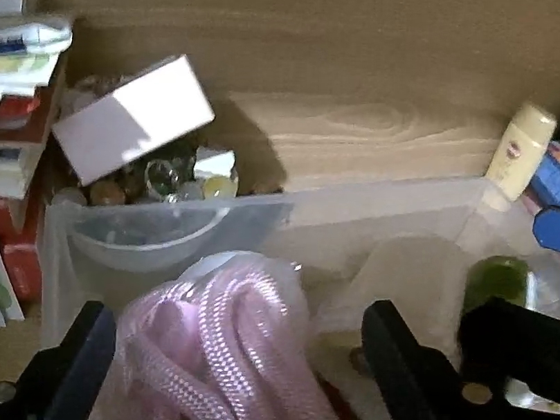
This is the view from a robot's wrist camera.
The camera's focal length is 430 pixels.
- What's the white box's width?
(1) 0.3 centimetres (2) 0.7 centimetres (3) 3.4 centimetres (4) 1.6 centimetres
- 3
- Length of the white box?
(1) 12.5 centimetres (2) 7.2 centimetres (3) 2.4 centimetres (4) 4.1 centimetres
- 2
